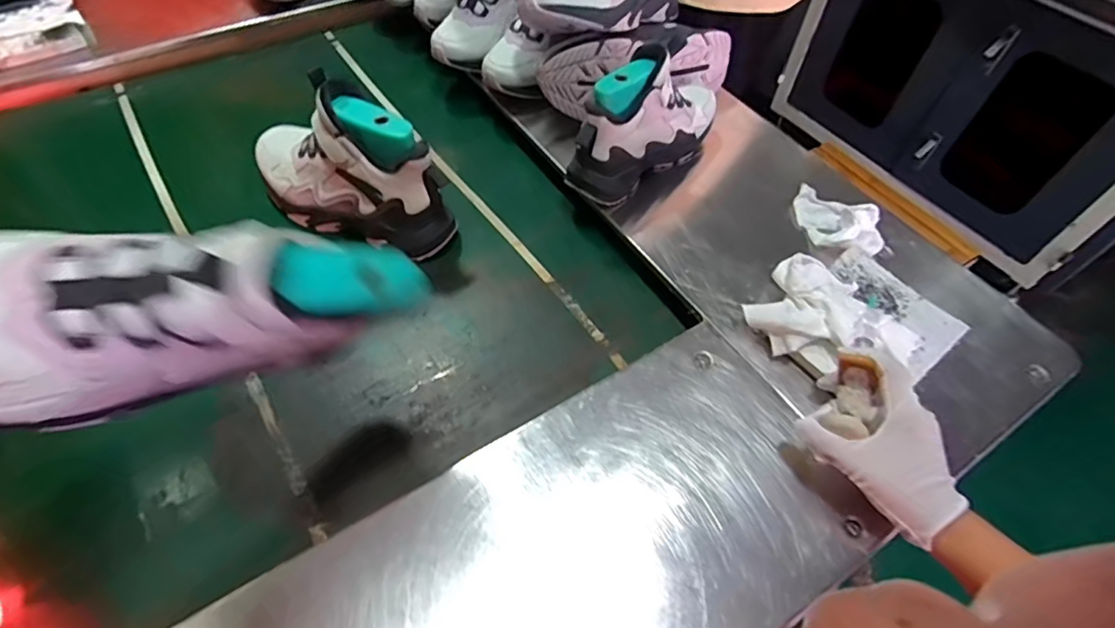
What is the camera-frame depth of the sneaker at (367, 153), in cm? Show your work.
Edges: (270, 127), (447, 246)
Actual size across the line of sight ~ 23.0 cm
Size in the image = sqrt((447 - 270)**2 + (246 - 127)**2) = 213 px
Focal length ~ 550 px
Distance = focal length * actual size / size in the image = 550 * 23.0 / 213 = 59.4 cm
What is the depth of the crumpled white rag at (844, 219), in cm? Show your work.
Edges: (792, 210), (882, 237)
Actual size across the line of sight ~ 10.7 cm
Size in the image = sqrt((882 - 792)**2 + (237 - 210)**2) = 94 px
Distance = focal length * actual size / size in the image = 550 * 10.7 / 94 = 62.6 cm
